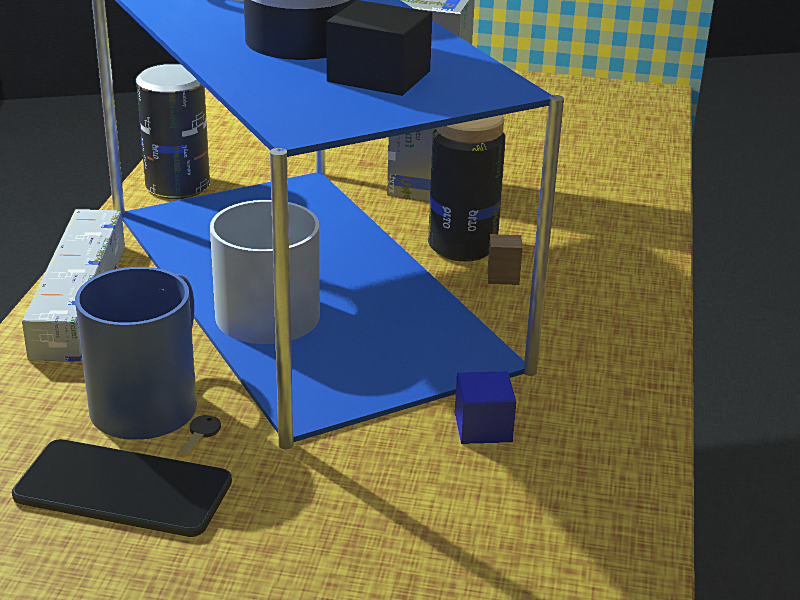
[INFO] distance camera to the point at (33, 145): 3.226 m.
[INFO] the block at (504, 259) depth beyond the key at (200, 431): 0.191 m.
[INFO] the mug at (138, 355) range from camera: 0.921 m.
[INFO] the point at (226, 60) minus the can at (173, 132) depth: -0.284 m.
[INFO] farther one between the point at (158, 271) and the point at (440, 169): The point at (440, 169).
